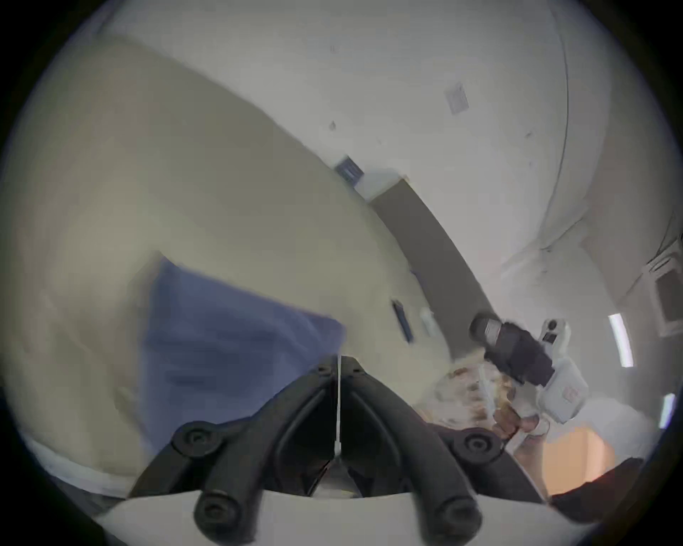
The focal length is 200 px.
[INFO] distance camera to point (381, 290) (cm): 66
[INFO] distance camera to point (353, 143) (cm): 105
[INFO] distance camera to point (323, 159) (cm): 109
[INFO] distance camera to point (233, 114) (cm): 56
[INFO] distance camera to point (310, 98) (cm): 76
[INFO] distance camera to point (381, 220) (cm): 132
